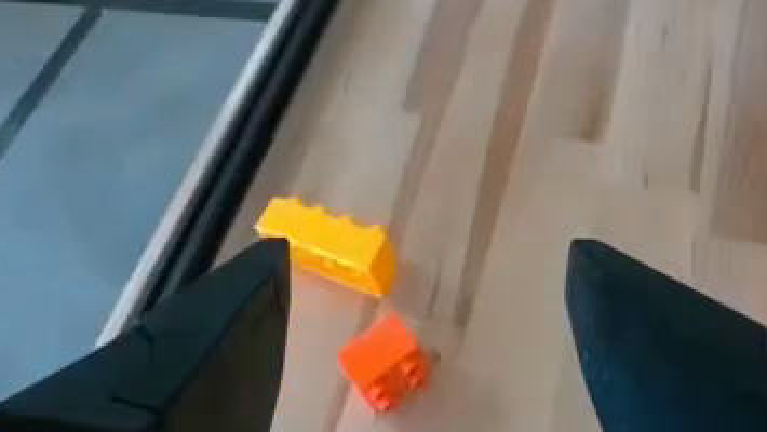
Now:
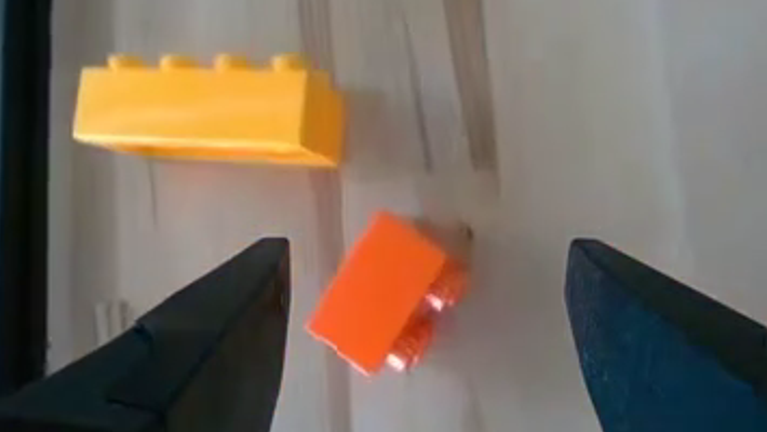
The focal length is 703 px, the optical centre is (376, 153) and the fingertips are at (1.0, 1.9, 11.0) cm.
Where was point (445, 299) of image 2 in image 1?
[411, 371]
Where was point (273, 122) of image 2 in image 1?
[359, 253]
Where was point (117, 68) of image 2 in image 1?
[291, 202]
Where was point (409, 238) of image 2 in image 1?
[402, 331]
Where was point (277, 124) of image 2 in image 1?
[361, 255]
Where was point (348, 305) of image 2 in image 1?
[361, 351]
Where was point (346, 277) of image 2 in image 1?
[364, 338]
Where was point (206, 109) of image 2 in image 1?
[329, 236]
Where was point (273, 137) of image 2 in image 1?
[356, 260]
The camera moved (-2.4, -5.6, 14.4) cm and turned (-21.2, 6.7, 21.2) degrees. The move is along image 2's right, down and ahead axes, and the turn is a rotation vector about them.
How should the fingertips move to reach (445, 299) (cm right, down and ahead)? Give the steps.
Match in image 1: (411, 371)
Lens distortion: small
Corrected for the turn = (411, 371) rotated by (21.2, -6.7, -21.2) degrees = (356, 98)
Shift in y = 98 - 299 = -201 px
Pixels from centre = 98 - 153 = -55 px
Depth = (focal length * move down - pixels from centre * move ahead) / shift = (703 * (-5.6) - (-55) * 14.4) / (-201) = (-3936.8 - (-792)) / (-201) = -3144.8 / (-201) = 15.6 cm
Right of the camera = (x - centre x) * depth / focal length = (445 - 376) * 15.6 / 703 = 1.5 cm
Down from the camera = (y - centre y) * depth / focal length = (299 - 153) * 15.6 / 703 = 3.2 cm
Offset = (right, down, depth) - fingertips = (1.5, 3.2, 15.6) - (1.0, 1.9, 11.0) = (0.5, 1.3, 4.6) cm
Between the fingers? no
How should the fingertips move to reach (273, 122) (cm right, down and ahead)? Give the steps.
Match in image 1: (359, 253)
Lens distortion: small
Corrected for the turn = (359, 253) rotated by (21.2, -6.7, -21.2) degrees = (266, 10)
Shift in y = 10 - 122 = -112 px
Pixels from centre = 10 - 153 = -143 px
Depth = (focal length * move down - pixels from centre * move ahead) / shift = (703 * (-5.6) - (-143) * 14.4) / (-112) = (-3936.8 - (-2059.2)) / (-112) = -1877.6 / (-112) = 16.8 cm
Right of the camera = (x - centre x) * depth / focal length = (273 - 376) * 16.8 / 703 = -2.5 cm
Down from the camera = (y - centre y) * depth / focal length = (122 - 153) * 16.8 / 703 = -0.7 cm
Offset = (right, down, depth) - fingertips = (-2.5, -0.7, 16.8) - (1.0, 1.9, 11.0) = (-3.5, -2.6, 5.8) cm
Between the fingers? no
